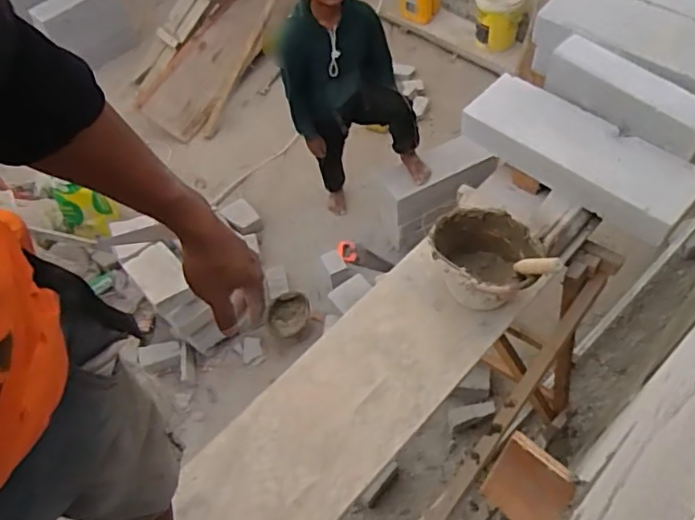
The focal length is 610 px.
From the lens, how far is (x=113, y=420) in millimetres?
604

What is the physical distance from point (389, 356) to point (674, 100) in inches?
38.07

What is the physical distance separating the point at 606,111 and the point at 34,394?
5.092ft

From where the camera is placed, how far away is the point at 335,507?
124.3 centimetres

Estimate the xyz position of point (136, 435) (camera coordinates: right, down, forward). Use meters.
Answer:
(-0.238, 0.198, 0.686)

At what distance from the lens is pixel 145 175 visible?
1.601 ft

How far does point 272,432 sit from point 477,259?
0.67m

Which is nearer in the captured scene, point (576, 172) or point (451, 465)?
point (576, 172)

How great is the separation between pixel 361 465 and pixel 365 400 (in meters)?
0.15

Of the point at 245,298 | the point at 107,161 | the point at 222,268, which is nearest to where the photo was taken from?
the point at 107,161

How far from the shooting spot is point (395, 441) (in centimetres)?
133.3

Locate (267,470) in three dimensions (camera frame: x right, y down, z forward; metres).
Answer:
(-0.173, 0.454, 1.313)

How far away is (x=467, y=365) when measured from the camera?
141.6 centimetres

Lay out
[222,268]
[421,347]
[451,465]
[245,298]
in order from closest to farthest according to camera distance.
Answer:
[222,268]
[245,298]
[421,347]
[451,465]

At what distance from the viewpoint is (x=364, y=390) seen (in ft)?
4.62

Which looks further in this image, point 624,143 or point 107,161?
point 624,143

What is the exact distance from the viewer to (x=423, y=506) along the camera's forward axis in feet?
8.71

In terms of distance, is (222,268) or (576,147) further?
(576,147)

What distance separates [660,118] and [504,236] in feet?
1.64

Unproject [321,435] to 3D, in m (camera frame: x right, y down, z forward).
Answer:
(-0.057, 0.389, 1.350)

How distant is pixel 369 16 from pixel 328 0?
19.6 centimetres

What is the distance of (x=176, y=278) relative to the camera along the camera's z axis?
109.59 inches

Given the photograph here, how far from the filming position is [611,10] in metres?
1.72
